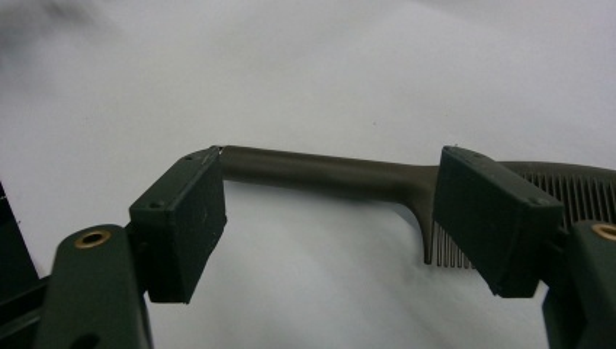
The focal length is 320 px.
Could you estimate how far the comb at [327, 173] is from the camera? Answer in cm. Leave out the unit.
15.1
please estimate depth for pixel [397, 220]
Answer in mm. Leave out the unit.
146
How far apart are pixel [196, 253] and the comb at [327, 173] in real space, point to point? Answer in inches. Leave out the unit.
3.2
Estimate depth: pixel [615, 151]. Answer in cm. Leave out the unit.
14.1
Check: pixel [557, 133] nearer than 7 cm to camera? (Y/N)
N.
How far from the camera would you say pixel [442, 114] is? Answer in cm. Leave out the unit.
17.0
